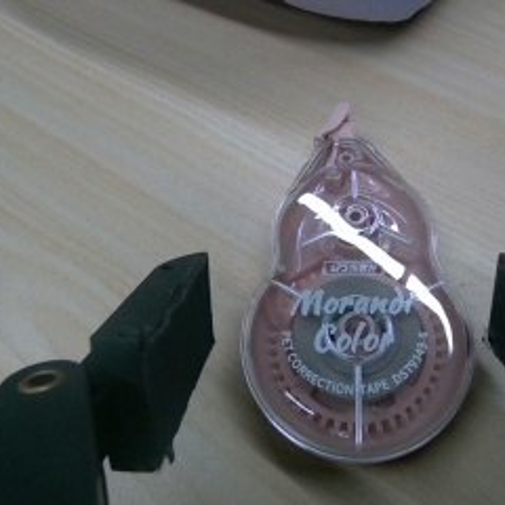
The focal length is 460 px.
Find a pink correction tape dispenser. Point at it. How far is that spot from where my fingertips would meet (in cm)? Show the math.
Where the fingertips would meet: at (349, 278), depth ≈ 11.2 cm
Pink correction tape dispenser: at (358, 350), depth ≈ 9.6 cm
Ahead = object depth − fingertip depth = 9.6 − 11.2 = -1.6 cm
Right of the fingertips ≈ 0.1 cm
Down from the fingertips ≈ 1.4 cm
Straight-line distance = √(ahead² + right² + down²) = √((-1.6)² + 0.1² + 1.4²) = 2.1 cm
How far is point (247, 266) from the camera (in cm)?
12.5
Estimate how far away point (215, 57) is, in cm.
16.3
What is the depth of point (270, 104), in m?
0.151
